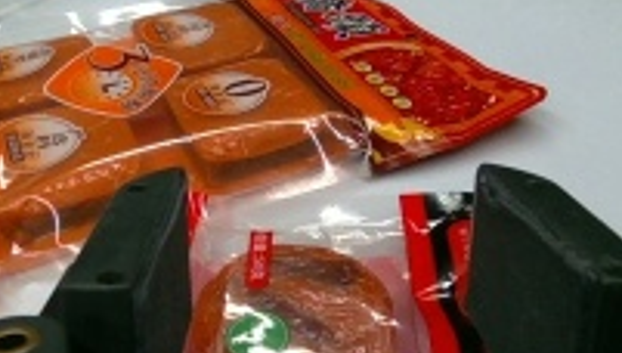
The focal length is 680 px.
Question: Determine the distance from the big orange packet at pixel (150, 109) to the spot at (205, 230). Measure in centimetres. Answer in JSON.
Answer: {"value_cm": 6.1}

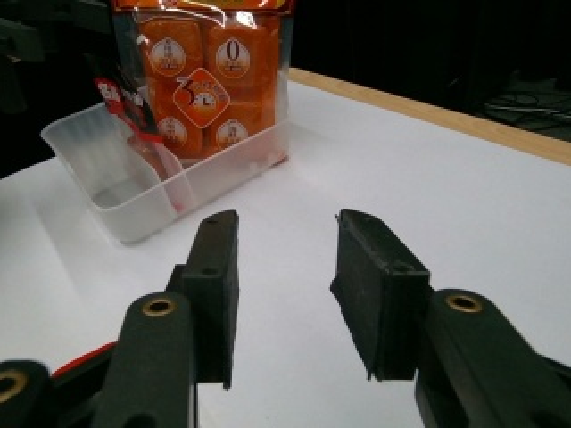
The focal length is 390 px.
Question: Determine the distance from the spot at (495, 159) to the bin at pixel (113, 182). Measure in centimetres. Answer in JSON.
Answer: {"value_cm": 41.5}

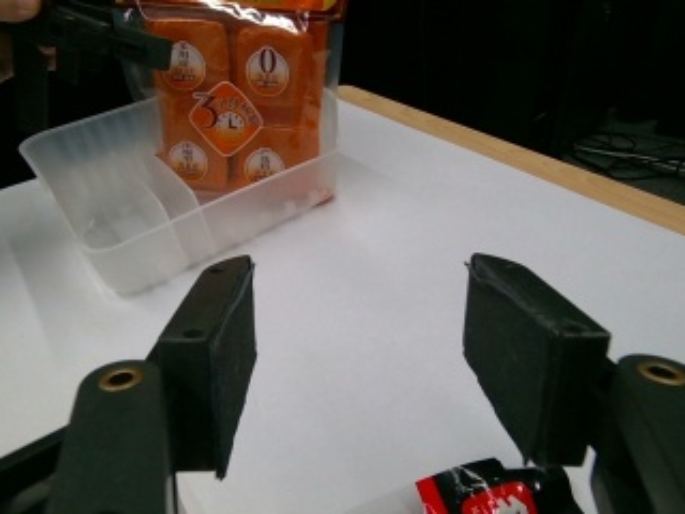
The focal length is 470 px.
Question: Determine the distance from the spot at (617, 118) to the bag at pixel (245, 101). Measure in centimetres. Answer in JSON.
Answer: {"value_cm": 207.1}

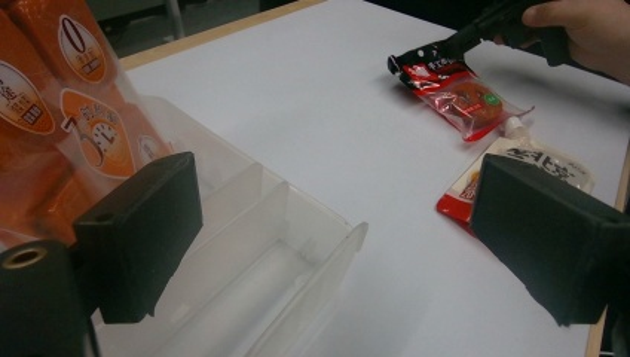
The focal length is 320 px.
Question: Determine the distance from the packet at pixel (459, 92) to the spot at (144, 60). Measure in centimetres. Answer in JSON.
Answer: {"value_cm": 40.9}

